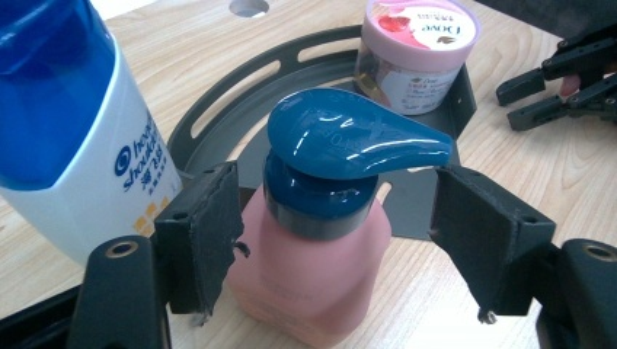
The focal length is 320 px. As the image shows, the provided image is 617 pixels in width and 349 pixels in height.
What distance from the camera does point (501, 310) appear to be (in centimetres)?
7.4

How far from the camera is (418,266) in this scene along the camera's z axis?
21.5 centimetres

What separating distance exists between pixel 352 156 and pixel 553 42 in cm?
46.8

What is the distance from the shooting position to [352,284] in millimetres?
124

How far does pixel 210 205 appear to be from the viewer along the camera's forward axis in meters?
0.078

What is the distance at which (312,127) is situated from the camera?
0.272 ft

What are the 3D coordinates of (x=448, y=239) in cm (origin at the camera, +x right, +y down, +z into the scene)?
(4.2, 1.9, 9.4)

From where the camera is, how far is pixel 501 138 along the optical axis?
0.290 meters

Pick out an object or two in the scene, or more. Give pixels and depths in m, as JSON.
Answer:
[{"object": "dark fan-shaped tray", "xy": [219, 93], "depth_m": 0.253}, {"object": "pink pump bottle", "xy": [313, 255], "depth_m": 0.113}]

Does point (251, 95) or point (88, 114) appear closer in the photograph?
point (88, 114)

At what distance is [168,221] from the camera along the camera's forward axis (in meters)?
0.068

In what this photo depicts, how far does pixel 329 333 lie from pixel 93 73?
0.134 meters

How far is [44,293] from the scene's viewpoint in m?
0.191

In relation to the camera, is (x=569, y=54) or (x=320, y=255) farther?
(x=569, y=54)

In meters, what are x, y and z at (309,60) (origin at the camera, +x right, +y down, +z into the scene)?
(0.001, -0.115, 0.317)

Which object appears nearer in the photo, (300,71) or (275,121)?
(275,121)

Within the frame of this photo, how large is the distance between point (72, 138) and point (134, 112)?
24 mm

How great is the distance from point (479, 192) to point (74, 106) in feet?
0.363
